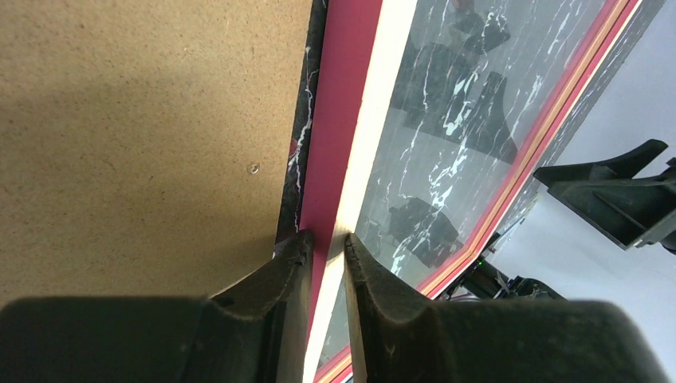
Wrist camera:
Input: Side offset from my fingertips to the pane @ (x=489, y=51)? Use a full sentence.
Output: The off-center distance of the pane @ (x=489, y=51) from the gripper centerline is 8.6 centimetres right.
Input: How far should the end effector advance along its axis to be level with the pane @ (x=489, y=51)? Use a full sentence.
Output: Depth-wise, along the approach, the pane @ (x=489, y=51) lies in front of the fingers by 9.4 centimetres.
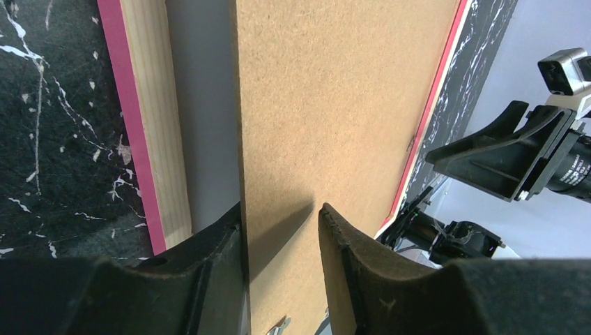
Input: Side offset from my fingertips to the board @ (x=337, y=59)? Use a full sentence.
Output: The off-center distance of the board @ (x=337, y=59) from the gripper centerline is 2.2 centimetres right.
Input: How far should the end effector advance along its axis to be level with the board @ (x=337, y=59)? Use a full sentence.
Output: Depth-wise, along the approach, the board @ (x=337, y=59) lies in front of the fingers by 3.4 centimetres.
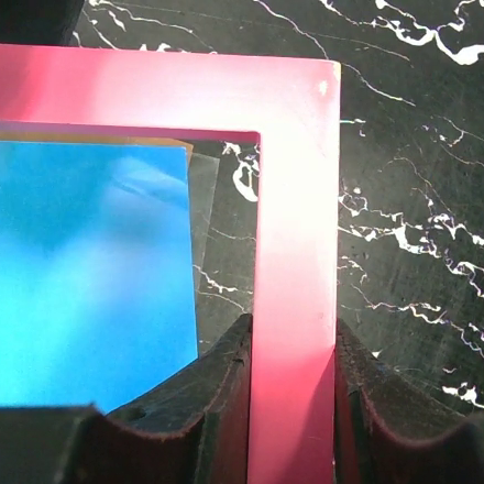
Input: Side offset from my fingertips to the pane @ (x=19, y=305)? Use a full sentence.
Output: The off-center distance of the pane @ (x=19, y=305) from the gripper centerline is 12.8 centimetres left.
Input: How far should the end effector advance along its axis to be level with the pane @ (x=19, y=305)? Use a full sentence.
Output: Depth-wise, along the approach, the pane @ (x=19, y=305) lies in front of the fingers by 4.5 centimetres.
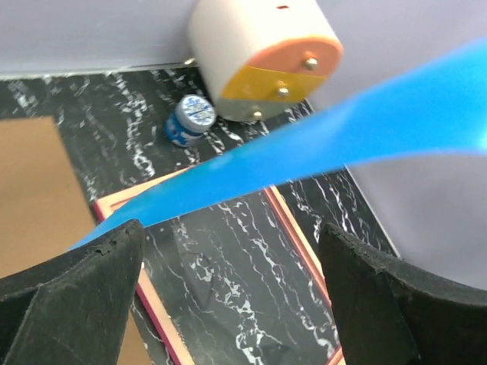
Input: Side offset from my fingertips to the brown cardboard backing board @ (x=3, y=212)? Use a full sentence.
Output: The off-center distance of the brown cardboard backing board @ (x=3, y=212) from the gripper centerline is 27.9 centimetres left.
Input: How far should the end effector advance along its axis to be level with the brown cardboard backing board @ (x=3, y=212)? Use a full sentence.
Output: Depth-wise, along the approach, the brown cardboard backing board @ (x=3, y=212) lies in front of the fingers by 14.8 centimetres.
